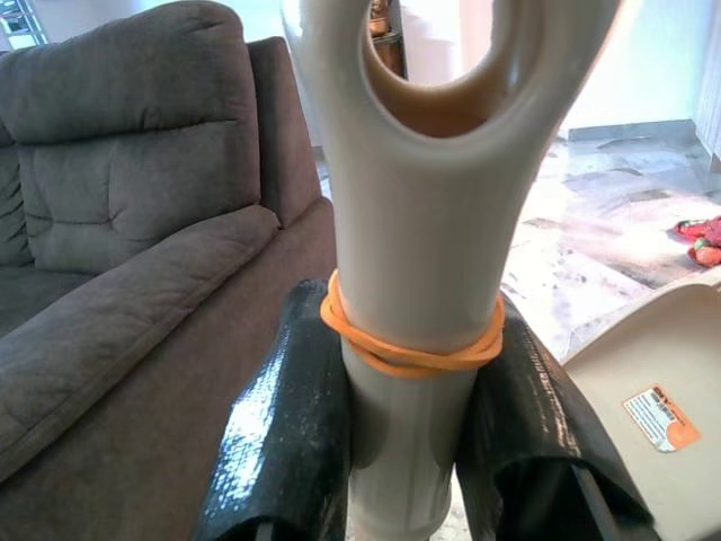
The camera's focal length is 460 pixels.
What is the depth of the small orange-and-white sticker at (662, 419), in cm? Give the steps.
Actual span ≈ 5.1 cm
Opposite edges: (645, 435), (677, 407)
Span in the image = √((677 - 645)² + (435 - 407)²) = 43 px
Depth = focal length × actual span / span in the image = 460 × 5.1 / 43 = 54.6 cm
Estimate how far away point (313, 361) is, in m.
0.068
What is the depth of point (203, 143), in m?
0.901
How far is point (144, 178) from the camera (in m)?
0.943
